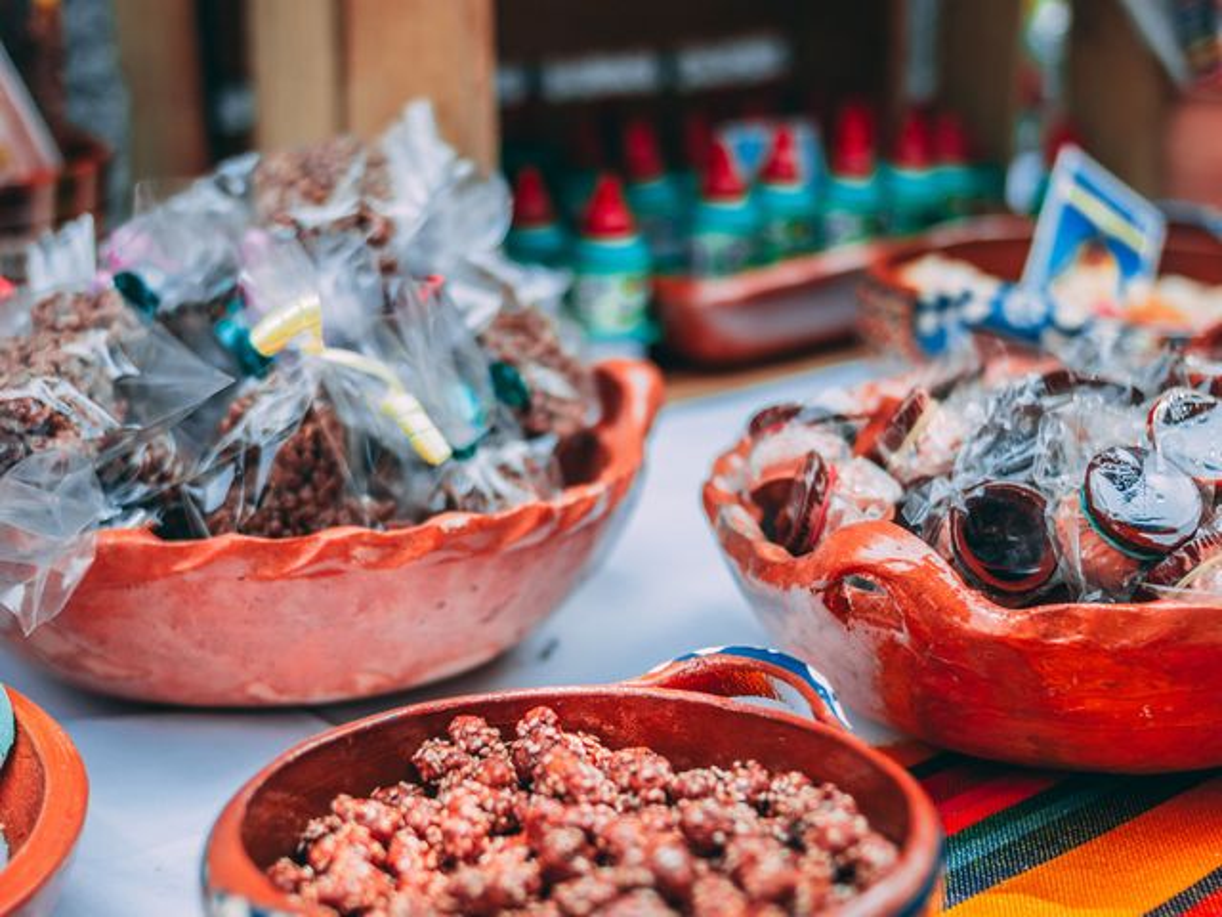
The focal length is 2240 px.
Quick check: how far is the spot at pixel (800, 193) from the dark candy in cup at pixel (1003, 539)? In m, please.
~0.65 meters
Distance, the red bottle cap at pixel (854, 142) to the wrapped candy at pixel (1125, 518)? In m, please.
~0.71 meters
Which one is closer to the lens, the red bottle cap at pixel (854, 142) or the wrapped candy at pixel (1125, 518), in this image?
the wrapped candy
